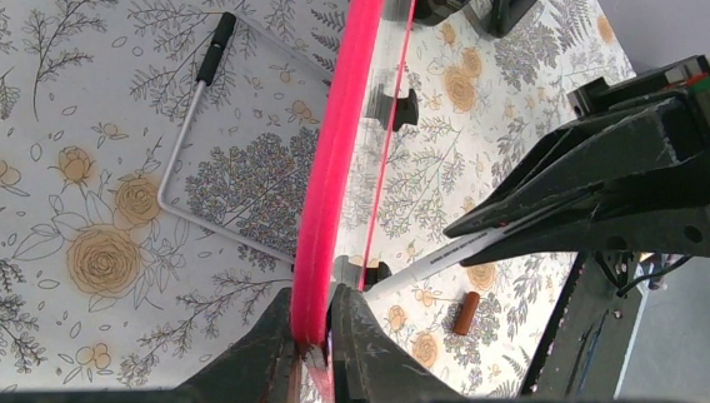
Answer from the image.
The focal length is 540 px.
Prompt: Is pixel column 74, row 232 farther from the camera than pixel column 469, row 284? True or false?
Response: false

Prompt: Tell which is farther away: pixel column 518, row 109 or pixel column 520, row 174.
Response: pixel column 518, row 109

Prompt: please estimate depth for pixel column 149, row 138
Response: 321 millimeters

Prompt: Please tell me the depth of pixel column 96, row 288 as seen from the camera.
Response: 284 millimeters

